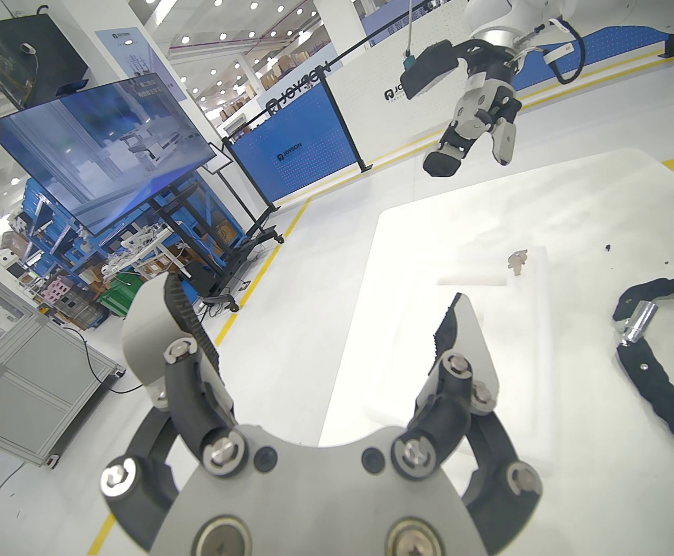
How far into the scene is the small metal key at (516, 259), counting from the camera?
0.377 m
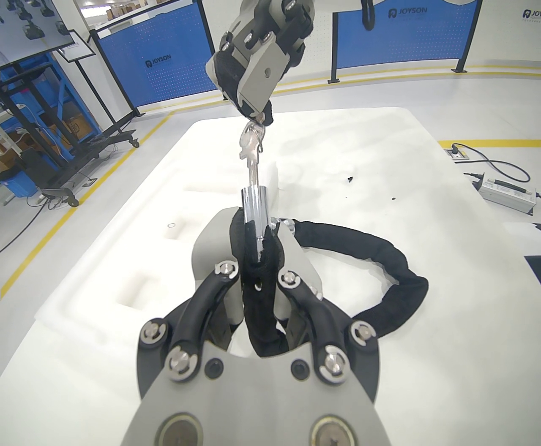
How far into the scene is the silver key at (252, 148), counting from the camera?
0.141 m
